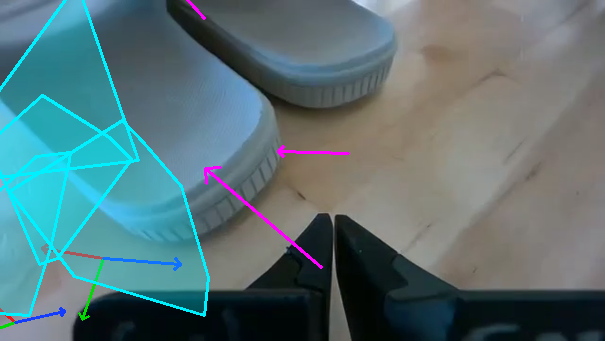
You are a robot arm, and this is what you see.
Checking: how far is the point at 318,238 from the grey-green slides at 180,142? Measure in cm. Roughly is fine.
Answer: Approx. 8 centimetres
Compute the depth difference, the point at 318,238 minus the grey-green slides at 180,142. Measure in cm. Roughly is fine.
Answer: Approx. -4 centimetres
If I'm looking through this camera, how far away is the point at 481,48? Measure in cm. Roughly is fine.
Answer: Approx. 22 centimetres
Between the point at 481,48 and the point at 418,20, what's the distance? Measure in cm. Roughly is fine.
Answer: Approx. 5 centimetres
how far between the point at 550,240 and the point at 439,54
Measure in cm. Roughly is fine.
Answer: Approx. 14 centimetres
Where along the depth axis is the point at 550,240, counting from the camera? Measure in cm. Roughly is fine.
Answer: Approx. 13 centimetres
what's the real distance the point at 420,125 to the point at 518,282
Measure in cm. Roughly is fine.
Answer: Approx. 9 centimetres
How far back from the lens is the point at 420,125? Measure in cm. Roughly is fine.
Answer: Approx. 17 centimetres
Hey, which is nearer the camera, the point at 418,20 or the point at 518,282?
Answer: The point at 518,282
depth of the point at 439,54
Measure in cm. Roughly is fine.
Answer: Approx. 21 centimetres
